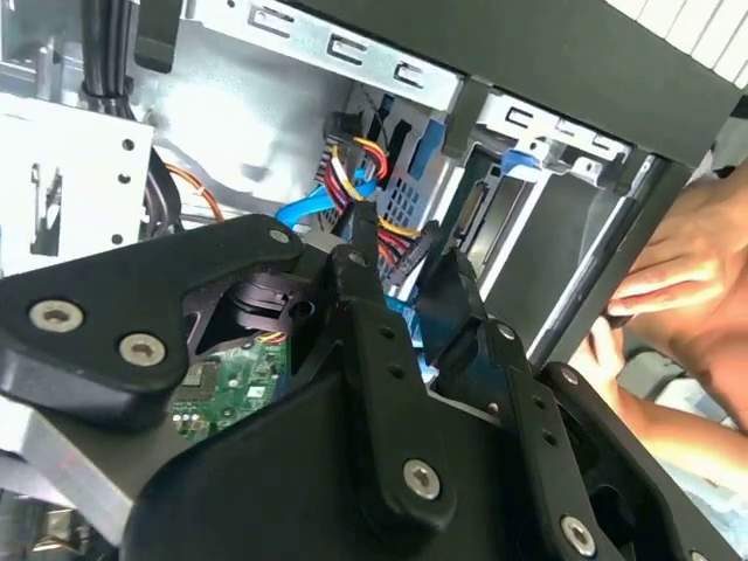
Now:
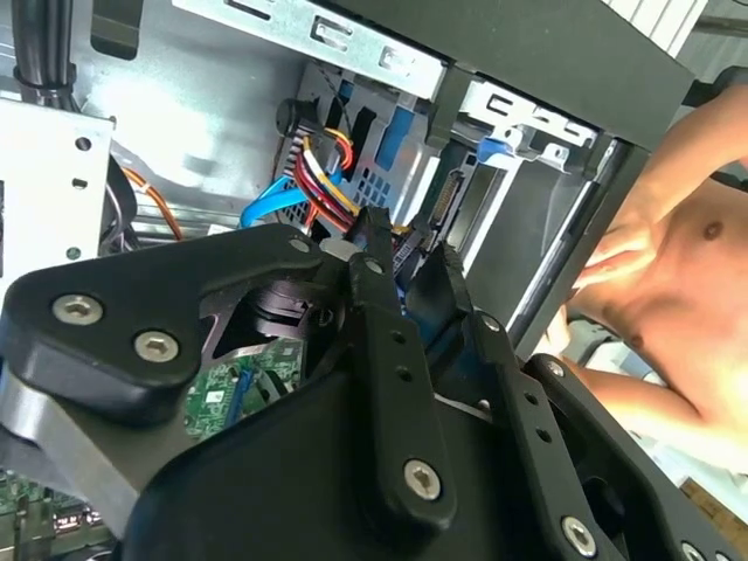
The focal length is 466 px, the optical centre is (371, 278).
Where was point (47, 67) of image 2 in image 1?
[107, 80]
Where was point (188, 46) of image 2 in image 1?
[246, 63]
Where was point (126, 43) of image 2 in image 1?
[163, 60]
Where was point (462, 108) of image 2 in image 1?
[479, 119]
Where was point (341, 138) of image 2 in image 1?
[374, 148]
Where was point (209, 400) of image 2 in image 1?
[251, 394]
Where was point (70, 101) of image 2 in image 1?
[126, 108]
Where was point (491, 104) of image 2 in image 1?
[510, 117]
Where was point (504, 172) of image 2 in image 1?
[531, 185]
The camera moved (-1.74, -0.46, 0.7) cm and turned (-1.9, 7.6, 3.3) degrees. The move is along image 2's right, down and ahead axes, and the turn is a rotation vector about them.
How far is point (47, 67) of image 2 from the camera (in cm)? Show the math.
Match in image 1: (107, 80)
Lens distortion: small
With the camera's turn undone = (107, 80) rotated by (1.9, -7.6, -3.3) degrees = (0, 61)
Parallax in x = 0 - 47 = -47 px
Pixels from centre = 0 - 371 = -371 px
Depth = (focal length * move right - pixels from centre * move ahead) / parallax = (466 * (-1.74) - (-371) * 0.7) / (-47) = (-810.84 - (-259.7)) / (-47) = -551.14 / (-47) = 11.7 cm
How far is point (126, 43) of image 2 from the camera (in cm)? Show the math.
Match in image 1: (163, 60)
Lens distortion: small
With the camera's turn undone = (163, 60) rotated by (1.9, -7.6, -3.3) degrees = (65, 39)
Parallax in x = 65 - 126 = -61 px
Pixels from centre = 65 - 371 = -306 px
Depth = (focal length * move right - pixels from centre * move ahead) / parallax = (466 * (-1.74) - (-306) * 0.7) / (-61) = (-810.84 - (-214.2)) / (-61) = -596.64 / (-61) = 9.8 cm
